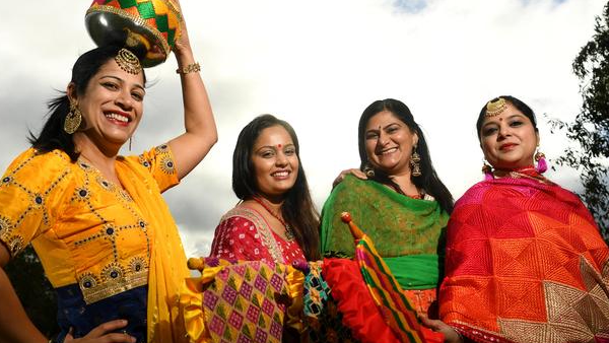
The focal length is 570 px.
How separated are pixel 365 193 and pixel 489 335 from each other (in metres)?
1.39

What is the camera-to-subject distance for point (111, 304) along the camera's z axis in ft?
9.06

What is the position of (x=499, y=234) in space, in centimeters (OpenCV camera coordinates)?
(126, 41, 369)

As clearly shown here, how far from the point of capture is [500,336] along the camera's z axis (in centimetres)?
336

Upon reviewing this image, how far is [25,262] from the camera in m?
25.7

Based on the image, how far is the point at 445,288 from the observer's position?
3545 millimetres

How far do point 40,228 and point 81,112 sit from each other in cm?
73

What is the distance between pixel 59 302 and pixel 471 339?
2.24 meters

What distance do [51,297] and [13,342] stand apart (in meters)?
26.3

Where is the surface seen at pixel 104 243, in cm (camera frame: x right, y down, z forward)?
(-96, 34, 275)

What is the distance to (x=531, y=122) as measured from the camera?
4.39 m

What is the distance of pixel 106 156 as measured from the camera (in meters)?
3.24

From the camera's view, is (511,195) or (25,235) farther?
(511,195)

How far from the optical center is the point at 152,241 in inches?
117

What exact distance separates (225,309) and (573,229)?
96.0 inches

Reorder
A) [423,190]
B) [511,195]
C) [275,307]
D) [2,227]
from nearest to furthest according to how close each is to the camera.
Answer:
1. [2,227]
2. [275,307]
3. [511,195]
4. [423,190]

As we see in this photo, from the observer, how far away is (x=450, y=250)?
3.79 metres

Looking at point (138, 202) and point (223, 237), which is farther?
point (223, 237)

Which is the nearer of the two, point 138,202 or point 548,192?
point 138,202

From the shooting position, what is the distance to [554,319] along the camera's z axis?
11.5 ft

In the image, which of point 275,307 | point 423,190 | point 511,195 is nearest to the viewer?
point 275,307

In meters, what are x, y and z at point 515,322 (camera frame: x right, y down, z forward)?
(1.26, 0.90, 3.43)

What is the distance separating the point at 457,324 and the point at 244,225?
1.61m
